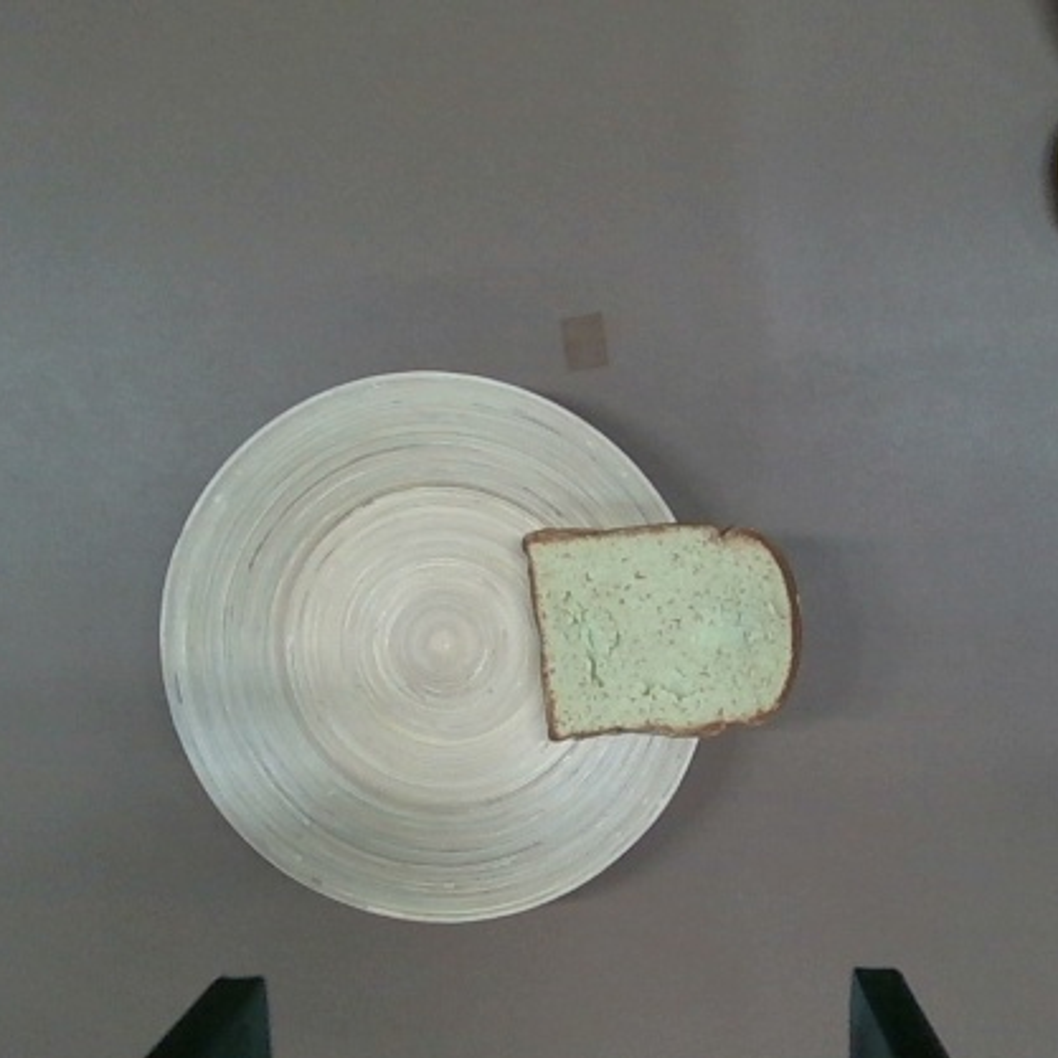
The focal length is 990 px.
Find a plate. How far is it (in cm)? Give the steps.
Position in the image: (353, 648)
Edges: (397, 373), (446, 922)
Size in pixels = √((446 − 397)² + (922 − 373)²) = 551 px
True size ≈ 30.7 cm
Depth = focal length × true size / size in pixels = 990 × 30.7 / 551 = 55.2 cm
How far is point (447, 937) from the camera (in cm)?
59.8
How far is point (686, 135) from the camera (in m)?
0.531
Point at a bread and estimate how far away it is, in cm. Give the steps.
Position in the image: (663, 633)
Edges: (542, 638), (800, 623)
Size in pixels = √((800 − 542)² + (638 − 623)²) = 258 px
True size ≈ 14.0 cm
Depth = focal length × true size / size in pixels = 990 × 14.0 / 258 = 53.7 cm
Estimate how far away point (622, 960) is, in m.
0.593
